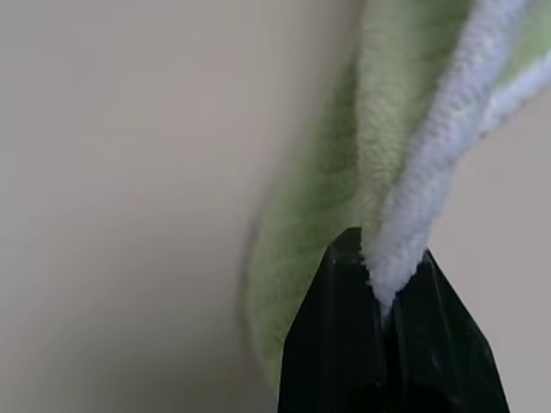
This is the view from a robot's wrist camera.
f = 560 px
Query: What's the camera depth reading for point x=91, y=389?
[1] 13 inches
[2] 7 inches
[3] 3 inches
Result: 2
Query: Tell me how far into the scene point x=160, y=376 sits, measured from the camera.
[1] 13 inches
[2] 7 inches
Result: 2
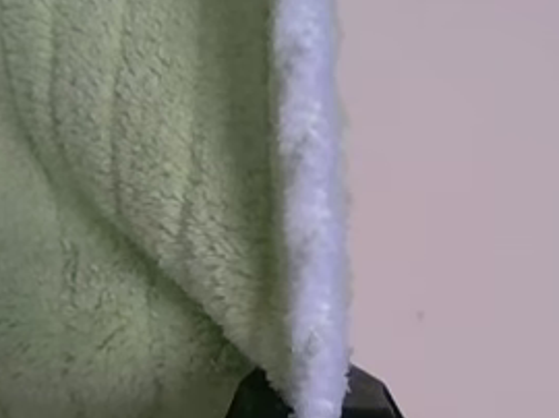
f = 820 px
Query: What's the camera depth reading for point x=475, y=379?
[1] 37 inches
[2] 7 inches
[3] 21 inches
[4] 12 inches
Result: 2
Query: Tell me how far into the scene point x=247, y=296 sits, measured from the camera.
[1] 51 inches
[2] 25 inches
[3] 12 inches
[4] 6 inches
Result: 4
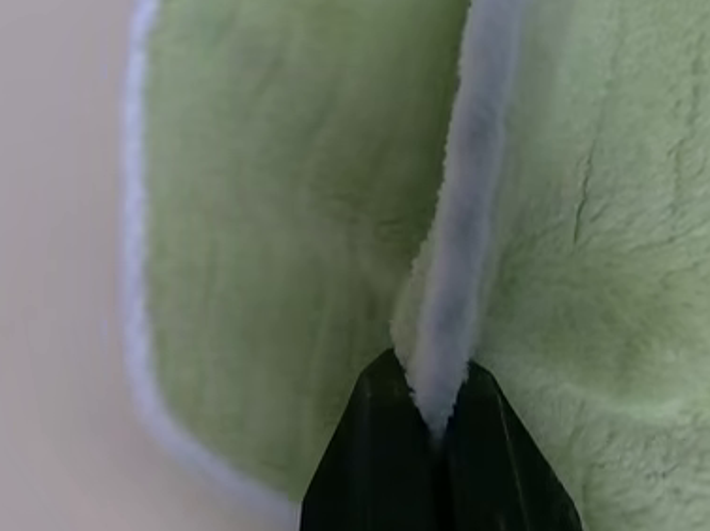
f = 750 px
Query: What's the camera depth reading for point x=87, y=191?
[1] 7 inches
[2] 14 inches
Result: 1
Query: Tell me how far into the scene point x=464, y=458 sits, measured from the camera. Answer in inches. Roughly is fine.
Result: 3 inches
